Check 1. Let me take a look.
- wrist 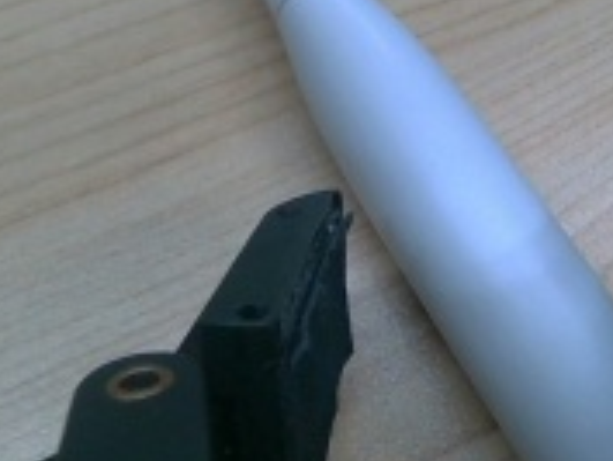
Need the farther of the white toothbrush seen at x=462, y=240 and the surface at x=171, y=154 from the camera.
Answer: The surface at x=171, y=154.
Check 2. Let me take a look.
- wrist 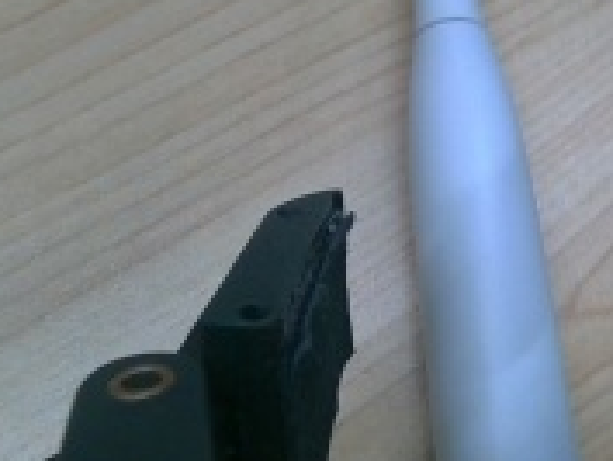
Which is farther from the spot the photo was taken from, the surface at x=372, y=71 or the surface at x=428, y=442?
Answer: The surface at x=372, y=71.
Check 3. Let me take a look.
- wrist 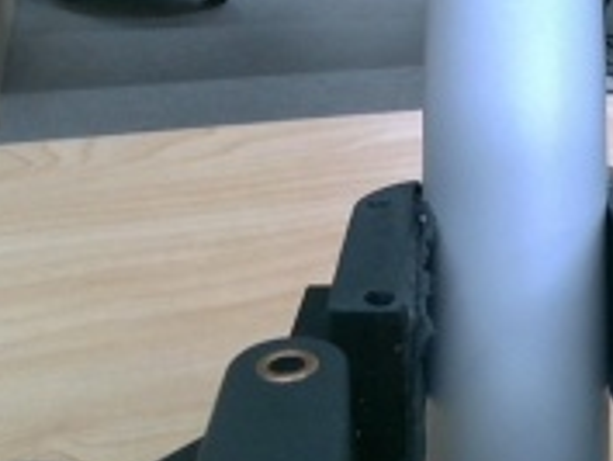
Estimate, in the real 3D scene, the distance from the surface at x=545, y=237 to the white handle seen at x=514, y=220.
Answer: 4 millimetres.
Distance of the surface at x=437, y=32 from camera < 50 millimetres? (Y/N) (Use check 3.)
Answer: N.
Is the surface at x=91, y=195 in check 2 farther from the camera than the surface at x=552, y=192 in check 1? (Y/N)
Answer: Y.
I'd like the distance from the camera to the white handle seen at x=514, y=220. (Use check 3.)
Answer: 87 millimetres.
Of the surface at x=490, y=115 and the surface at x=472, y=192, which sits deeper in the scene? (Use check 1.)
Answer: The surface at x=490, y=115.
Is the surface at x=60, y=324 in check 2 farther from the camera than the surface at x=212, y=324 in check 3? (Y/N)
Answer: N.
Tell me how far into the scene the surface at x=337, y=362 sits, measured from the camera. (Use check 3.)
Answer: 71 millimetres.
